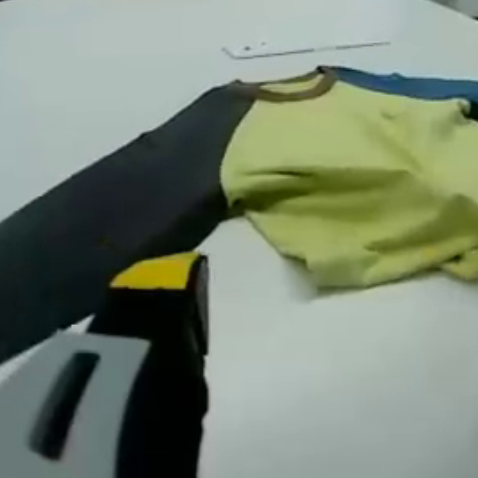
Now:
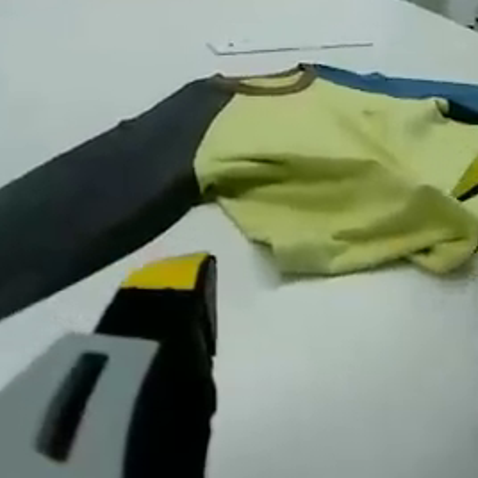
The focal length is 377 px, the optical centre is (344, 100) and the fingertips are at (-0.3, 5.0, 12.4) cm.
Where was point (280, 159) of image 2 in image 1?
[308, 171]
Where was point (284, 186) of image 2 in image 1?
[311, 197]
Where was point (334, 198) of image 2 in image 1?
[362, 209]
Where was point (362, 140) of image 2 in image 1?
[387, 145]
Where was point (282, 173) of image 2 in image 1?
[309, 185]
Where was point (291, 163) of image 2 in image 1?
[319, 174]
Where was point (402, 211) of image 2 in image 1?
[434, 220]
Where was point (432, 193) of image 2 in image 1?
[464, 201]
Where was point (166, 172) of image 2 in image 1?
[192, 186]
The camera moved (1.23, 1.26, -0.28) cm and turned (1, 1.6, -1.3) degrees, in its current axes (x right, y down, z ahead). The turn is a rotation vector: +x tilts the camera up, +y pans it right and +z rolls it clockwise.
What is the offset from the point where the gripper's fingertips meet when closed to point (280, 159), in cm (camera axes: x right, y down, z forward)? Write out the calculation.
In image 1: (308, 171)
Lens distortion: small
Corrected for the turn = (308, 171) rotated by (-1, -1.6, 1.3) degrees = (296, 177)
Shift in y = 177 - 159 = 18 px
Pixels from centre = 177 - 100 = 77 px
Depth = (focal length * move down - pixels from centre * move ahead) / shift = (377 * 1.26 - 77 * (-0.28)) / 18 = (475.02 - (-21.56)) / 18 = 496.58 / 18 = 27.6 cm
Right of the camera = (x - centre x) * depth / focal length = (280 - 344) * 27.6 / 377 = -4.7 cm
Down from the camera = (y - centre y) * depth / focal length = (159 - 100) * 27.6 / 377 = 4.3 cm
Offset = (right, down, depth) - fingertips = (-4.7, 4.3, 27.6) - (-0.3, 5.0, 12.4) = (-4.4, -0.7, 15.2) cm
Between the fingers? no
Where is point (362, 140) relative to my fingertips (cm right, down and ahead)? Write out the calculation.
In image 1: (387, 145)
Lens distortion: small
Corrected for the turn = (387, 145) rotated by (-1, -1.6, 1.3) degrees = (375, 152)
Shift in x = 375 - 362 = 13 px
Pixels from centre = 375 - 344 = 31 px
Depth = (focal length * move right - pixels from centre * move ahead) / shift = (377 * 1.23 - 31 * (-0.28)) / 13 = (463.71 - (-8.68)) / 13 = 472.39 / 13 = 36.3 cm
Right of the camera = (x - centre x) * depth / focal length = (362 - 344) * 36.3 / 377 = 1.7 cm
Down from the camera = (y - centre y) * depth / focal length = (140 - 100) * 36.3 / 377 = 3.9 cm
Offset = (right, down, depth) - fingertips = (1.7, 3.9, 36.3) - (-0.3, 5.0, 12.4) = (2.0, -1.1, 23.9) cm
Between the fingers? no
